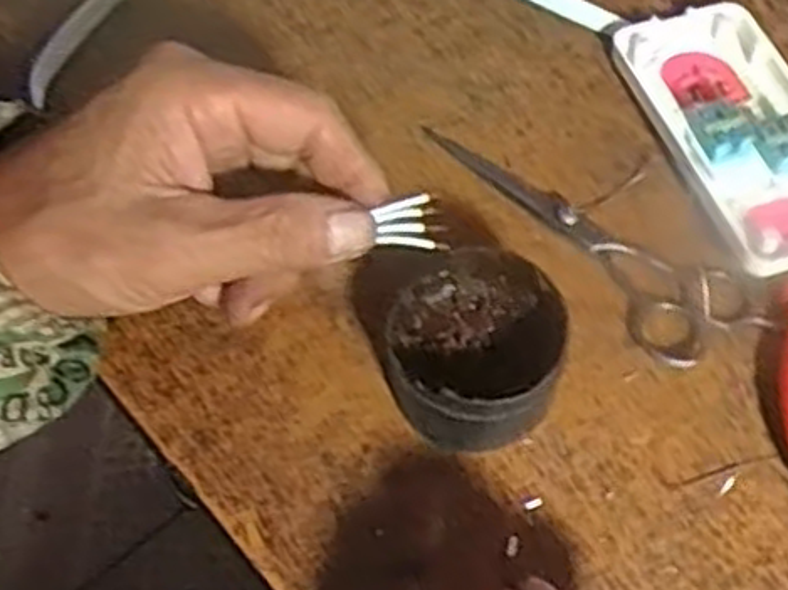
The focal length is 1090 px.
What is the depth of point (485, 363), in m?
0.339
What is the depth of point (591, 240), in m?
0.402
